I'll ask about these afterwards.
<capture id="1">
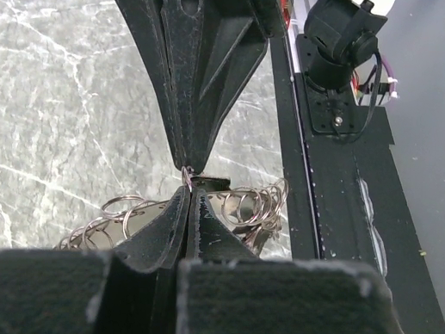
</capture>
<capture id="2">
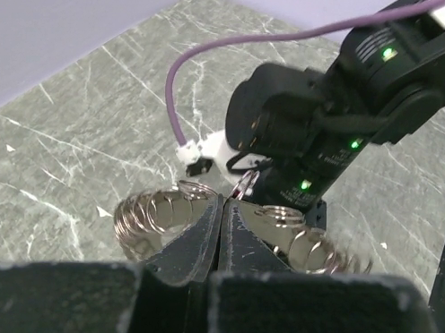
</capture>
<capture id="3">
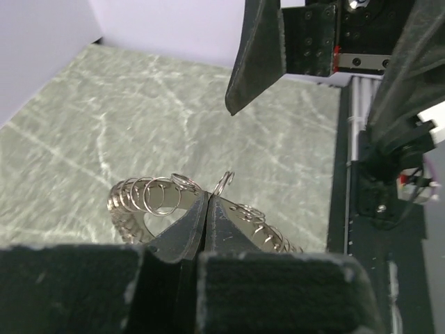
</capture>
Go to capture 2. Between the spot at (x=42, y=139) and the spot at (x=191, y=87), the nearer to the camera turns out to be the spot at (x=42, y=139).
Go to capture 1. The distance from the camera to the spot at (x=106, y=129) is four hundred seventy-nine millimetres.
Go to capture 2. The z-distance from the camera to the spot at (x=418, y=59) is two hundred twenty millimetres.
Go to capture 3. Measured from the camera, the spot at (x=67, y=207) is four hundred eighty-five millimetres away.
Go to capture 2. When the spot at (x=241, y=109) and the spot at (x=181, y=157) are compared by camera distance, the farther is the spot at (x=181, y=157).
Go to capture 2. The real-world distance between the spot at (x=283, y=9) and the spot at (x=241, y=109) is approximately six hundred eighty-six millimetres.
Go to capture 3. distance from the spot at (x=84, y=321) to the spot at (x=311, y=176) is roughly five hundred twenty-four millimetres
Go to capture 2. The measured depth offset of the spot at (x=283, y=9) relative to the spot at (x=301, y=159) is five hundred forty-eight millimetres.
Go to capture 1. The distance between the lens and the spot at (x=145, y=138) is four hundred seventy-five millimetres.
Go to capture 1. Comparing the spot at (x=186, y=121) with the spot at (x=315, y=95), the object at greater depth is the spot at (x=315, y=95).
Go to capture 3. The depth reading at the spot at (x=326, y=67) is two hundred seven millimetres.
